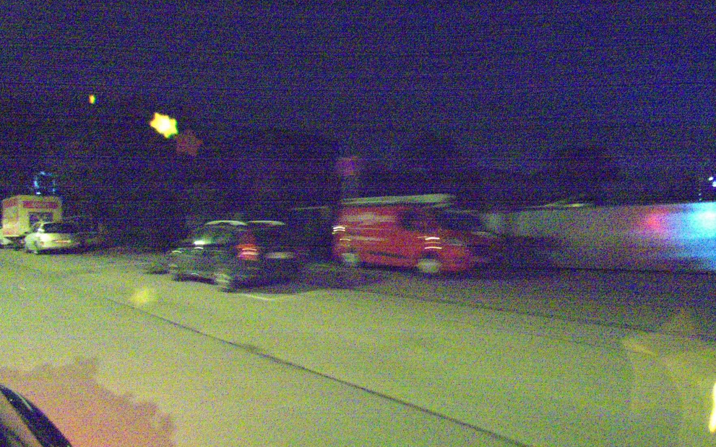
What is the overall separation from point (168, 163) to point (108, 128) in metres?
4.09

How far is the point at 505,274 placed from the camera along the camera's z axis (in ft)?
40.1

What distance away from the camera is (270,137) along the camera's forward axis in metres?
37.9

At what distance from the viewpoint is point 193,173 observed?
2241 centimetres

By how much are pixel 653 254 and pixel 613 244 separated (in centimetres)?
100

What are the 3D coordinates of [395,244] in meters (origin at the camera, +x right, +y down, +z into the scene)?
(1.05, 0.58, 11.35)

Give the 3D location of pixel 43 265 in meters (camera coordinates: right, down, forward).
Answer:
(-12.53, 1.60, 16.14)

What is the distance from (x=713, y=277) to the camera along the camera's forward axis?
10.4 meters

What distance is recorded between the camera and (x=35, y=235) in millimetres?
20690

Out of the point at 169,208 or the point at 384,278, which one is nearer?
the point at 384,278

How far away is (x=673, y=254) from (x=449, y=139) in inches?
2178

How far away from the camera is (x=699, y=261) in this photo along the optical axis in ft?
36.1

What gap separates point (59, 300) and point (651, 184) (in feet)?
295

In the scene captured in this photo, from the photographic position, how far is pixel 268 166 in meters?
36.8

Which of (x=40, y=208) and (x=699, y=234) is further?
(x=40, y=208)

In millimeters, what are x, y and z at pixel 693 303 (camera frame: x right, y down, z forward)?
(5767, 1336, 6989)

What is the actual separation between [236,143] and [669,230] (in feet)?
125

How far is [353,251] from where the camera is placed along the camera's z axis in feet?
41.4

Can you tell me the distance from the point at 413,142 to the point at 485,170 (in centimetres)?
3491

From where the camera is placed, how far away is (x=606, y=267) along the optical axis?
12.4 meters

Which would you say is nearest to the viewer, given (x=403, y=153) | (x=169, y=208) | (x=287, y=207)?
(x=287, y=207)

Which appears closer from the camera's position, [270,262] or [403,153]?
[270,262]

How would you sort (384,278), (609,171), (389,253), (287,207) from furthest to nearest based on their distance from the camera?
(609,171) > (287,207) > (389,253) > (384,278)
